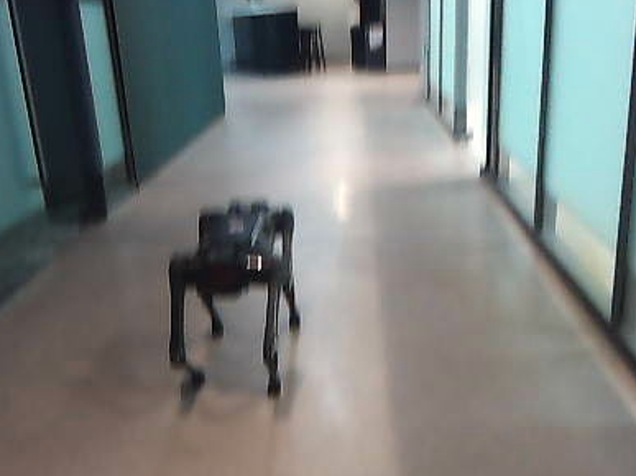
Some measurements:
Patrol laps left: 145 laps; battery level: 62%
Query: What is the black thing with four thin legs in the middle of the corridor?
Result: A robot dog
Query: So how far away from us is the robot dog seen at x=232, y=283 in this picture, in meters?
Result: 2.06 metres
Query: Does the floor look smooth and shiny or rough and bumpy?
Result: Smooth and shiny
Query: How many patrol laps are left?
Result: 145 laps
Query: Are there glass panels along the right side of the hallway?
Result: Yes, there are.
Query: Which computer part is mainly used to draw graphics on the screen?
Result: The GPU, or graphics card
